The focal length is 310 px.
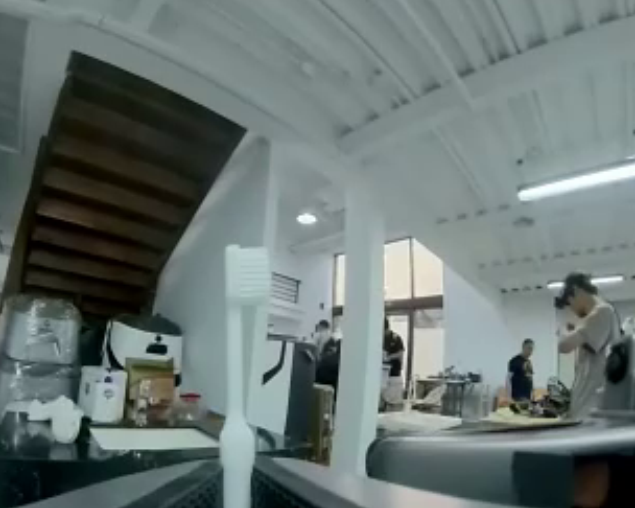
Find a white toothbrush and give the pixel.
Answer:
[243, 477]

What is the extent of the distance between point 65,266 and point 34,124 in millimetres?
1228

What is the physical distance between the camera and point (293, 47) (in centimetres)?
178.3

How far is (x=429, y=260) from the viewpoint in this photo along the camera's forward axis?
677.4cm

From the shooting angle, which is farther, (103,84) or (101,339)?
(101,339)

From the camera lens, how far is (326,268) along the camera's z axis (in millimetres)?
5683

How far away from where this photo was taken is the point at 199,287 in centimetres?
231.3

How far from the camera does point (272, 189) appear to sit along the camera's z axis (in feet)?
6.900

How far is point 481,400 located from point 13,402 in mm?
7155

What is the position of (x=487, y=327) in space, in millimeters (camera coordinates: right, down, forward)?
(3587, 1387, 6339)

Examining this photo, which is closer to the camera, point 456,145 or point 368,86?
point 368,86

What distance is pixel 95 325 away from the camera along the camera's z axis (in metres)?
2.320

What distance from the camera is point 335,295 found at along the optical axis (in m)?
5.559

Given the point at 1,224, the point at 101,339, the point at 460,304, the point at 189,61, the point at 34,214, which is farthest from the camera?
the point at 460,304

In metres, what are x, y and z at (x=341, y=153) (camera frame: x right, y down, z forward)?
(0.194, -0.763, 2.455)

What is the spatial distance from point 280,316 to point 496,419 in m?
3.226

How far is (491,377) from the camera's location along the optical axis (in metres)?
5.933

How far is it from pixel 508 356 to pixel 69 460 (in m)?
7.176
